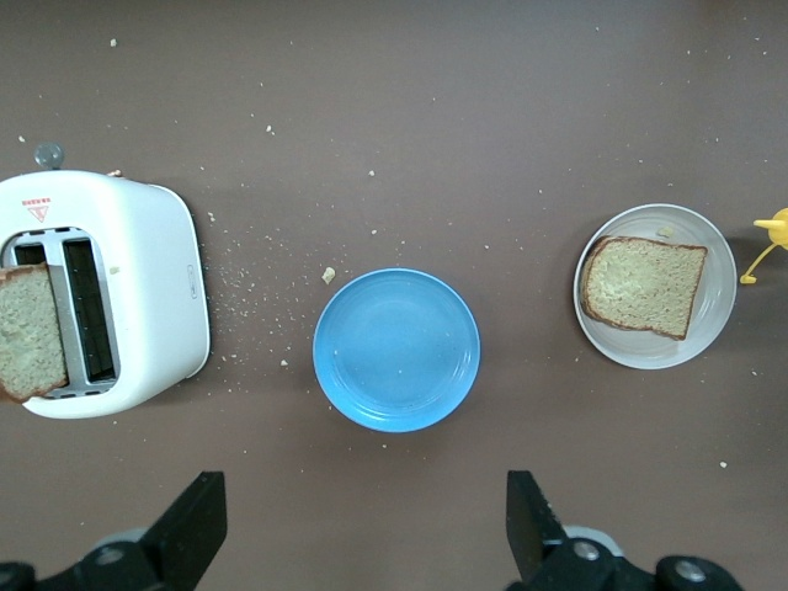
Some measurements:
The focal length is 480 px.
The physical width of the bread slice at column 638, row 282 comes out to 138 millimeters.
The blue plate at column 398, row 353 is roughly 199 millimeters across.
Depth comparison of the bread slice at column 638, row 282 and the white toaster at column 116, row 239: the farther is the bread slice.
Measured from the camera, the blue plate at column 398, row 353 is 586 millimeters away.
